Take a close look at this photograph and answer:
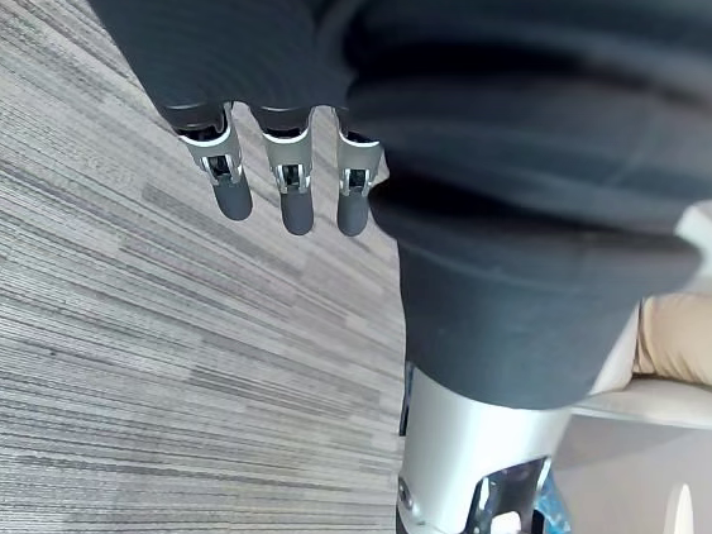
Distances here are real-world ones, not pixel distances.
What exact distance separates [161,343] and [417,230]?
24.25 inches

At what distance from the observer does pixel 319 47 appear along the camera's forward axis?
0.200 feet

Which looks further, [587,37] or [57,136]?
[57,136]

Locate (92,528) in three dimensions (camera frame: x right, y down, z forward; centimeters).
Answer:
(-35.3, 35.1, 51.2)

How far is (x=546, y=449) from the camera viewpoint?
0.089m

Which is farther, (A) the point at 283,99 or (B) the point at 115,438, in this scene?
(B) the point at 115,438

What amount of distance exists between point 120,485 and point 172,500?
0.085m

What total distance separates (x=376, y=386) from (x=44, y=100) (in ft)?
2.521

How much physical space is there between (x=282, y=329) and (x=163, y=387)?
0.221m

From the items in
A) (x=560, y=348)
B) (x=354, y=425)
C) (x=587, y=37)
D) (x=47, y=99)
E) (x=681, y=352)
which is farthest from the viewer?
(x=681, y=352)

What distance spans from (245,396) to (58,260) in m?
0.346

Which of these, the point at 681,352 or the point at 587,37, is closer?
the point at 587,37

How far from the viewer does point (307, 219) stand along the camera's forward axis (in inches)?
7.48

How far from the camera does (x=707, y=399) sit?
1.070 metres

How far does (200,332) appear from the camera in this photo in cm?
62.7

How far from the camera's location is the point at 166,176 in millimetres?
604

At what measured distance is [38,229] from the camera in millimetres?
496

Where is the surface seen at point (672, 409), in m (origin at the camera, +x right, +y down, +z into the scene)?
(0.891, 0.401, 1.035)

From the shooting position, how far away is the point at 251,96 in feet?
0.260

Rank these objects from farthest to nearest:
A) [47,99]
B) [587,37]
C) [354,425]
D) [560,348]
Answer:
[354,425] > [47,99] > [560,348] > [587,37]

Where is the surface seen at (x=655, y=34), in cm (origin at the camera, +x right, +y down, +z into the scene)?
(3.1, -2.4, 4.0)

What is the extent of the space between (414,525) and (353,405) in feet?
2.556

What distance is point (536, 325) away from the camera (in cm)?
6.6
